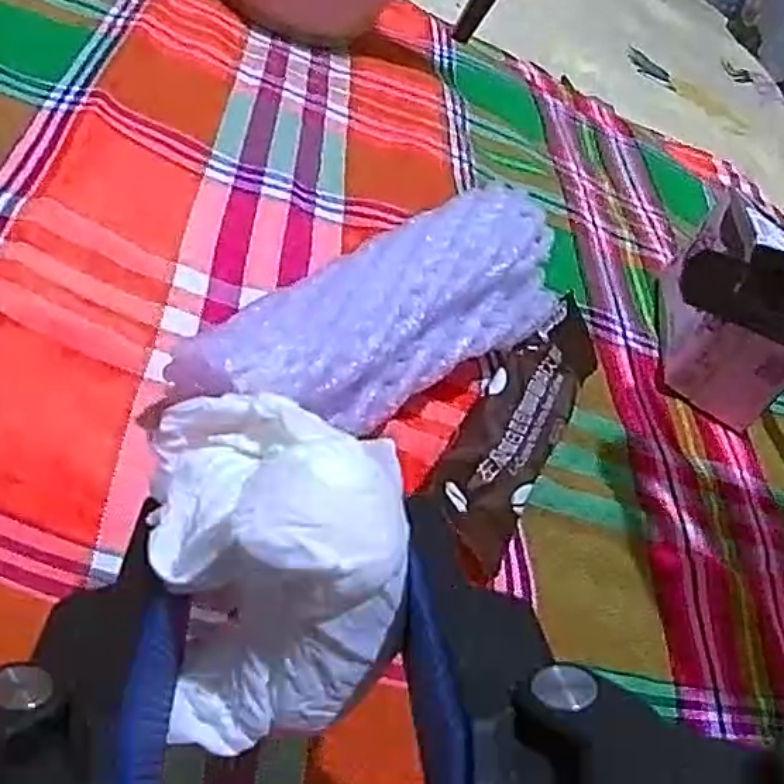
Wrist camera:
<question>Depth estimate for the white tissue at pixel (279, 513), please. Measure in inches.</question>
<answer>3.7 in</answer>
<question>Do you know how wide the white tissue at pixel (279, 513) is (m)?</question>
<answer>0.028 m</answer>
